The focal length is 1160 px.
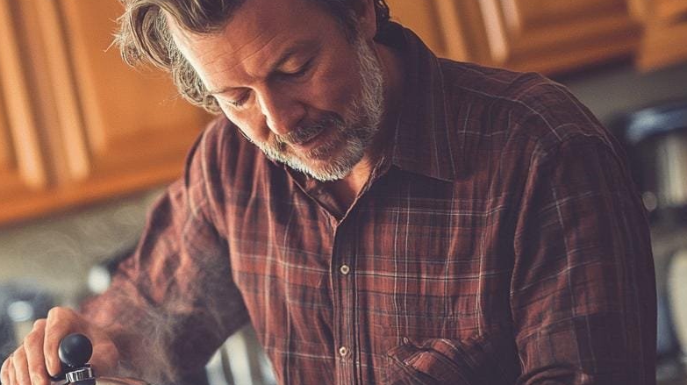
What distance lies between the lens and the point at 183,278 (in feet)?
5.35

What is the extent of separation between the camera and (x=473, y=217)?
1.35 meters

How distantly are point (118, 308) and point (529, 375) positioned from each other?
627 millimetres

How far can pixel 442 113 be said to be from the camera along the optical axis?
1.39m

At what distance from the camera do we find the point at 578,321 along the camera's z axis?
119cm

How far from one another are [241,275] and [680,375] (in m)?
1.44

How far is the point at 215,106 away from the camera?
5.24 ft

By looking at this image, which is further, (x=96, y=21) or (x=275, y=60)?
(x=96, y=21)

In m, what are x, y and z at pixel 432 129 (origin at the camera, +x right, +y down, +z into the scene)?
(0.10, -0.07, 1.38)

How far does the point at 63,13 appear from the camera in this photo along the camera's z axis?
120 inches

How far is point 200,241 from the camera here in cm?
164

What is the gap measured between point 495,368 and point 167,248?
0.55 metres

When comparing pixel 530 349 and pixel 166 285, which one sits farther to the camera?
pixel 166 285

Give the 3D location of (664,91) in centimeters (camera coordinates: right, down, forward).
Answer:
(97, -30, 366)

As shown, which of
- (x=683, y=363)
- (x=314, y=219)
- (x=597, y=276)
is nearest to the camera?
(x=597, y=276)

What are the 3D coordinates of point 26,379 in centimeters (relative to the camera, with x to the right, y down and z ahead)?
(-37, 22, 132)

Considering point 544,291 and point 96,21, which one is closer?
point 544,291

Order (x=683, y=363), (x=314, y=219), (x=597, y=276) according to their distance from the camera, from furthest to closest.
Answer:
(x=683, y=363) → (x=314, y=219) → (x=597, y=276)

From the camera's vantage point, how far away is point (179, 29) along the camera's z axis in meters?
1.36

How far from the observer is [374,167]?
1.46 m

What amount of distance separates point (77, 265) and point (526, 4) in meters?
1.44

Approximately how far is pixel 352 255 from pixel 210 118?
5.70 ft

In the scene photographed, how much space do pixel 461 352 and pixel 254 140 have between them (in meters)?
0.35
